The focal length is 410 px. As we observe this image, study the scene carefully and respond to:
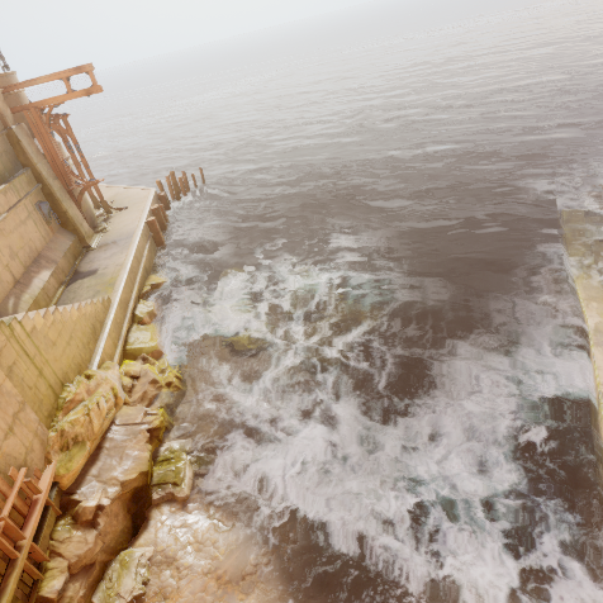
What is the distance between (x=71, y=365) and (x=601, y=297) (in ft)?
44.0

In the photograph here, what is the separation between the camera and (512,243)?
613 inches

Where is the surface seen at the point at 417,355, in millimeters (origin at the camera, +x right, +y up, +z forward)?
(3184, -1440, 11736)

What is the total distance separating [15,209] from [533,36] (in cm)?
6488

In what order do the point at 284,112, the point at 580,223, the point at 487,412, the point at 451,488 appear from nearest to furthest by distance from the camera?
the point at 451,488 → the point at 487,412 → the point at 580,223 → the point at 284,112

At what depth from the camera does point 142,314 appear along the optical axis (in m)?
13.8

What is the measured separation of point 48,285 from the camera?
13233mm

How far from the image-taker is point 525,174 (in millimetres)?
20068

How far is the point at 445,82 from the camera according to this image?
1582 inches

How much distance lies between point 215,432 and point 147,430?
162 centimetres

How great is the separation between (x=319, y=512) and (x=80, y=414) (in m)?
5.37

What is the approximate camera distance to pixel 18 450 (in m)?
7.03

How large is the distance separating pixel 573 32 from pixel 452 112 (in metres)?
33.2

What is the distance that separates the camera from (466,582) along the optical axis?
735cm

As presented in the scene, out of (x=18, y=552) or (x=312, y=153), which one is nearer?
(x=18, y=552)

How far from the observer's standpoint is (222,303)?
1474 cm

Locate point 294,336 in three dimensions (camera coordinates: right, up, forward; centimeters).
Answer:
(-26, -102, 1269)

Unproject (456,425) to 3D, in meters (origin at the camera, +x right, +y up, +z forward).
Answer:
(3.48, -2.74, 9.77)

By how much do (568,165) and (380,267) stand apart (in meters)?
12.1

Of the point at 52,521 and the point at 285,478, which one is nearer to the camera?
the point at 52,521

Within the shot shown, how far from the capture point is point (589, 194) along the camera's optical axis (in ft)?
53.4

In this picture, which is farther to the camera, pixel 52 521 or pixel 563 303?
pixel 563 303

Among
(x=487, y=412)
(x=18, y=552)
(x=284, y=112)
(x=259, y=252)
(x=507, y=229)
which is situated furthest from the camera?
(x=284, y=112)
